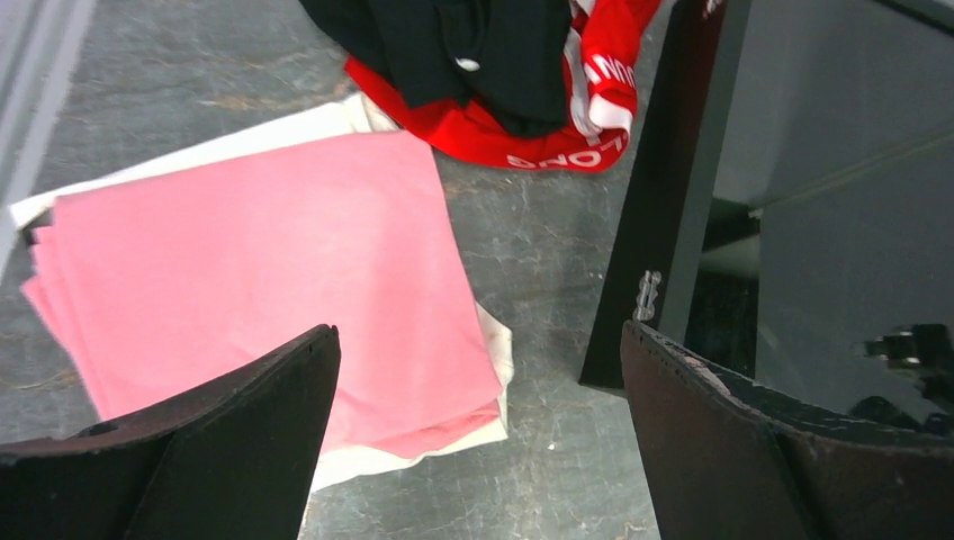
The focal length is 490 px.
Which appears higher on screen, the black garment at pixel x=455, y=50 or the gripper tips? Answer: The black garment at pixel x=455, y=50
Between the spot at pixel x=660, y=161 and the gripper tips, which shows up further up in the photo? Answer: The spot at pixel x=660, y=161
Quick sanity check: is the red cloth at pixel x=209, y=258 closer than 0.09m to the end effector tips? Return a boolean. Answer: False
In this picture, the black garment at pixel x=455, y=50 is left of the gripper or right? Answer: left
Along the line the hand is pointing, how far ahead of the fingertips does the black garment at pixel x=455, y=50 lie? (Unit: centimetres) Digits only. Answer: 24.2
